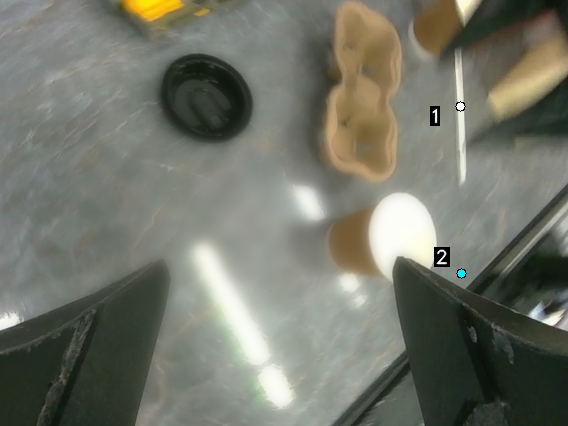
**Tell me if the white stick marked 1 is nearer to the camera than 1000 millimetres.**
Yes.

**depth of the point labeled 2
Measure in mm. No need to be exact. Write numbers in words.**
Five hundred sixty millimetres.

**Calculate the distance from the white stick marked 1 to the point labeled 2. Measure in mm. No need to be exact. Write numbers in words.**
Two hundred fifty-five millimetres.

